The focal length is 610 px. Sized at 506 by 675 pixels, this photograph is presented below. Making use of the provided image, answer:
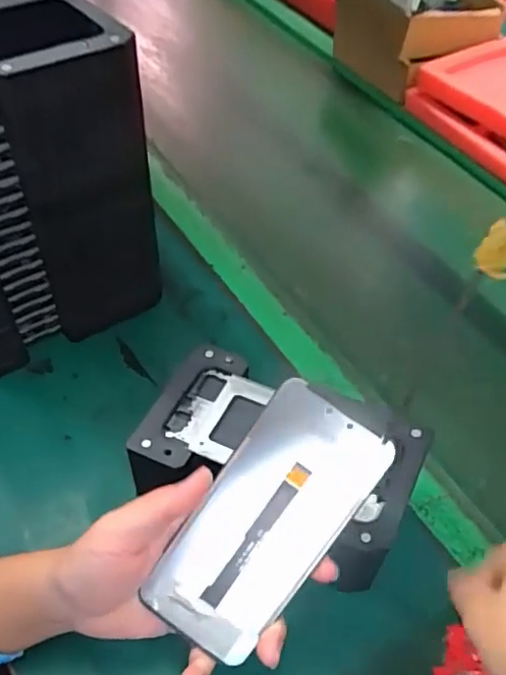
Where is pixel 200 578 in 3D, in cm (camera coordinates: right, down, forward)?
(-3.0, 13.8, 32.3)

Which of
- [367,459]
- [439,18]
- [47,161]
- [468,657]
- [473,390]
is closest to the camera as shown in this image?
[367,459]

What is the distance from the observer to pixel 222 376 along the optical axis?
45.8cm

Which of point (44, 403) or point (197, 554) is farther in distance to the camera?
point (44, 403)

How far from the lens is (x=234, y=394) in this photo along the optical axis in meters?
0.447

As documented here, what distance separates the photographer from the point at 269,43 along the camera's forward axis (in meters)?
1.047

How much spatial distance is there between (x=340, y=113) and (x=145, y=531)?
728 mm

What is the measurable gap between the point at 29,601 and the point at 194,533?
0.104 meters

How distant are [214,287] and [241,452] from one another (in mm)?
326

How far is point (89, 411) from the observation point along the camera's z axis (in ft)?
1.690

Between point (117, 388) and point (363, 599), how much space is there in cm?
27.8

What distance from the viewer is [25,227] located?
0.498 meters

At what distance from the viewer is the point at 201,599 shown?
31.9 centimetres

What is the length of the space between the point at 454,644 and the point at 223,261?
0.440m

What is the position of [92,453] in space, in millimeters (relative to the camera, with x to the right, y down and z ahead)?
(-132, 98, 484)

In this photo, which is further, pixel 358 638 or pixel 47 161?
pixel 47 161

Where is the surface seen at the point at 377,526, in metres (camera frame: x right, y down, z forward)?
(0.080, 0.123, 0.374)

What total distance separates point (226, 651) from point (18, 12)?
465 millimetres

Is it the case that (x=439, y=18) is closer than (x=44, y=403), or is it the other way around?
(x=44, y=403)

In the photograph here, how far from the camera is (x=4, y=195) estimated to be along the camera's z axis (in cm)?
47.0

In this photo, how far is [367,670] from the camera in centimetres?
37.7

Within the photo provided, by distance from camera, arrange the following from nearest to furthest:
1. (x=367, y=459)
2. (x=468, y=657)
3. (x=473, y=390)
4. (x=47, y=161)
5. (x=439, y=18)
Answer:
1. (x=367, y=459)
2. (x=468, y=657)
3. (x=47, y=161)
4. (x=473, y=390)
5. (x=439, y=18)

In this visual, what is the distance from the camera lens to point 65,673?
36.5 centimetres
